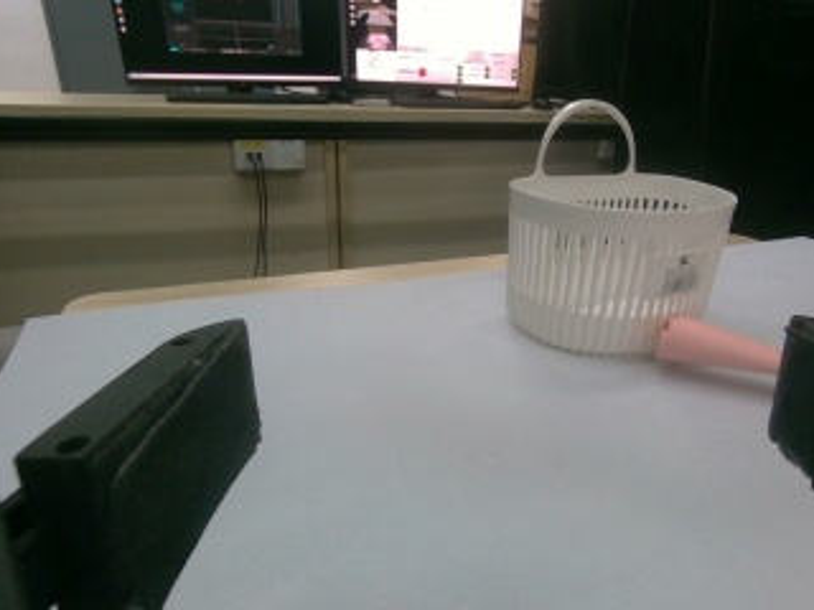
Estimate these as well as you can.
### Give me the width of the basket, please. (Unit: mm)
Just about 155 mm.

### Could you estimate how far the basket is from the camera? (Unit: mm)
328 mm.

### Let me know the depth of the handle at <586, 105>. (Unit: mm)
397 mm or so.

